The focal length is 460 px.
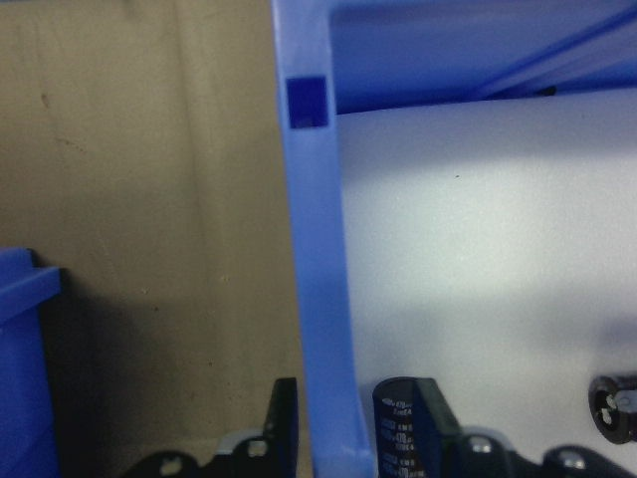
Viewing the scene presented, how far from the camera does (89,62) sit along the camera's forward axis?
0.216 meters

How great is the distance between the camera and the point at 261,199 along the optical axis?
22.9 centimetres

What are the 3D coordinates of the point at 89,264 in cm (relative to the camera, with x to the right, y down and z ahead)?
(-11.7, 1.3, 23.1)

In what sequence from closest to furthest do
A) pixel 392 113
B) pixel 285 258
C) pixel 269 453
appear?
pixel 269 453
pixel 392 113
pixel 285 258

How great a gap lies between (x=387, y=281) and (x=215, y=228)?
0.293ft

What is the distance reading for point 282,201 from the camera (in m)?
0.229

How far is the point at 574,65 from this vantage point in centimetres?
15.3

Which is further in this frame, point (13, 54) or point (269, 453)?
point (13, 54)

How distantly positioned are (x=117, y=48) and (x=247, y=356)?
0.535ft

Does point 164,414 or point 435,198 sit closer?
point 435,198

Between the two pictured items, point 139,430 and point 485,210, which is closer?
point 485,210

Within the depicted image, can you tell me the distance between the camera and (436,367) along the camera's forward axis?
21.5 cm

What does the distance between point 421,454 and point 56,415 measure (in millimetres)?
201

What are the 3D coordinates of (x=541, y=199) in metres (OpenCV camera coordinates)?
(0.098, -0.017, 0.206)

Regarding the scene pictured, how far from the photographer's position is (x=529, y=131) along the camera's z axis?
202 millimetres

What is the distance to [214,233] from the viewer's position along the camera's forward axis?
0.757 feet

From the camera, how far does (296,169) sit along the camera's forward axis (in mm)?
96

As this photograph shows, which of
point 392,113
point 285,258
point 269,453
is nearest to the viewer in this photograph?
point 269,453

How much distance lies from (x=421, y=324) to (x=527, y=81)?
0.364 ft

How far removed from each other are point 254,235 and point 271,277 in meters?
0.023

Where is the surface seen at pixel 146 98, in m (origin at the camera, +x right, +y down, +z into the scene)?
(-0.084, -0.067, 0.219)

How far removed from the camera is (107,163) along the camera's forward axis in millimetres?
223

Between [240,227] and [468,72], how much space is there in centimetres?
12.7
